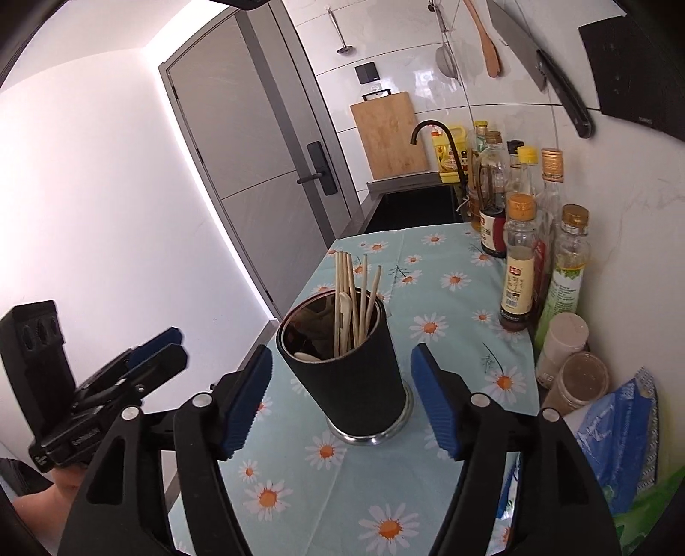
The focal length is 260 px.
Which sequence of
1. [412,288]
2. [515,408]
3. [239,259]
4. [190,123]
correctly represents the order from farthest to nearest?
[239,259] > [190,123] > [412,288] > [515,408]

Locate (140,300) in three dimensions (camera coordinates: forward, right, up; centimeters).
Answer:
(109.8, -105.5, -8.6)

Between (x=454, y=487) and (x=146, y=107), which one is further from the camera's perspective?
(x=146, y=107)

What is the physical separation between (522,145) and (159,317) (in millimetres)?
1618

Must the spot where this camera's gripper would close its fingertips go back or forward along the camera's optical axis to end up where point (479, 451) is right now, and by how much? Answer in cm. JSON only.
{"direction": "back", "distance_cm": 7.5}

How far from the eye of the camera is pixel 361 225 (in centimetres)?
85.1

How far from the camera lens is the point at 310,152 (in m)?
1.13

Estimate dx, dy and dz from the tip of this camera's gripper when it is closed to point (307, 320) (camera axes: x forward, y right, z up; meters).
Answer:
(0.148, -0.036, -0.002)

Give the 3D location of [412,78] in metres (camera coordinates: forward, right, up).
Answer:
(0.783, 0.292, 0.827)

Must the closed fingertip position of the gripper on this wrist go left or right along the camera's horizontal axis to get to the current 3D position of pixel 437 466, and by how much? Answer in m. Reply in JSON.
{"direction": "right", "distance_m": 0.107}

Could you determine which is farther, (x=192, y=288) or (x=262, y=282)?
(x=262, y=282)

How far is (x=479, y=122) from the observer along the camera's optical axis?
0.52 metres

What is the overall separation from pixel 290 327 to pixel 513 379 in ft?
0.94

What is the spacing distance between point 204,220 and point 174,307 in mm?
580

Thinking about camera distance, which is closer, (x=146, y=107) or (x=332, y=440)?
(x=332, y=440)

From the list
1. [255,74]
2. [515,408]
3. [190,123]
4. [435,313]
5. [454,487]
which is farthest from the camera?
[190,123]

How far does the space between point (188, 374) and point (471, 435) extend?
5.456ft

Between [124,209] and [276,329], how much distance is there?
1.41 meters

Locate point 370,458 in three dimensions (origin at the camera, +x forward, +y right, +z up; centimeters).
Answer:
(25.9, 3.7, -20.5)

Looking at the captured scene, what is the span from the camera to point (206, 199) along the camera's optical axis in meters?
1.49

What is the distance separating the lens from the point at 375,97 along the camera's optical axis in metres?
0.88

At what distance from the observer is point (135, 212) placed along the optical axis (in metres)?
1.06

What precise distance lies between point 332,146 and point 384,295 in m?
0.89

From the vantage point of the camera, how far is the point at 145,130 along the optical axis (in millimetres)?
1020

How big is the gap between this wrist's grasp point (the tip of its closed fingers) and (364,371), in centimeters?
9.5

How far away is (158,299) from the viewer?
3.953 ft

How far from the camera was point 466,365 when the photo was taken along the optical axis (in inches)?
12.55
